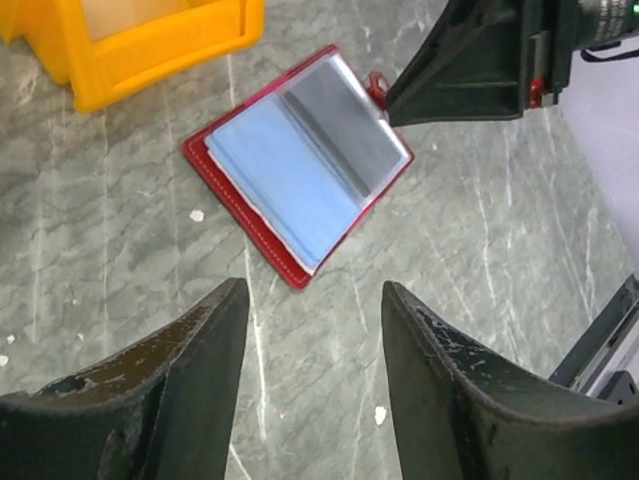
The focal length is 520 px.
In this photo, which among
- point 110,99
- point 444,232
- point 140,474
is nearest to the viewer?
point 140,474

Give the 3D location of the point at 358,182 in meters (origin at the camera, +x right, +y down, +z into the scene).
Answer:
(0.025, -0.038, 0.342)

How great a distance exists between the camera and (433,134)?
0.425 meters

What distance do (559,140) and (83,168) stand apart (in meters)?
0.496

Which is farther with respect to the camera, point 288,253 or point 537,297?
point 537,297

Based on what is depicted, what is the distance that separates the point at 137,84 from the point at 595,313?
1.523ft

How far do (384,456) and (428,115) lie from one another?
208 mm

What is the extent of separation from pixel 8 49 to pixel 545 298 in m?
0.431

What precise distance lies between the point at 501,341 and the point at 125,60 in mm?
326

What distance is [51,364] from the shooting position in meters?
0.219

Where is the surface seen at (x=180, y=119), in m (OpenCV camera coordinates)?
(-0.078, -0.067, 0.288)

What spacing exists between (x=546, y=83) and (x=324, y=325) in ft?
0.632

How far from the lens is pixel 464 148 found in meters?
0.446

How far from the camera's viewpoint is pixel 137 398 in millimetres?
71

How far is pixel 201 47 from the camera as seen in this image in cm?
26.8

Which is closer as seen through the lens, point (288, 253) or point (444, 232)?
point (288, 253)

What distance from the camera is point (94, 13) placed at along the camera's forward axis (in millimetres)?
260

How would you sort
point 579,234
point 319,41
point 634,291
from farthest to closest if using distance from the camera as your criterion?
point 634,291
point 579,234
point 319,41

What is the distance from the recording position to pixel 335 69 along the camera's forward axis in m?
0.361

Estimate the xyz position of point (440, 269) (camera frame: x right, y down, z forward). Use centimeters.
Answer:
(8.9, 2.1, 38.3)

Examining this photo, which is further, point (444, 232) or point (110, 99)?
point (444, 232)

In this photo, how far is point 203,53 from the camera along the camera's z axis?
26.9 centimetres

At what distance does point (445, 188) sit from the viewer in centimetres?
41.5
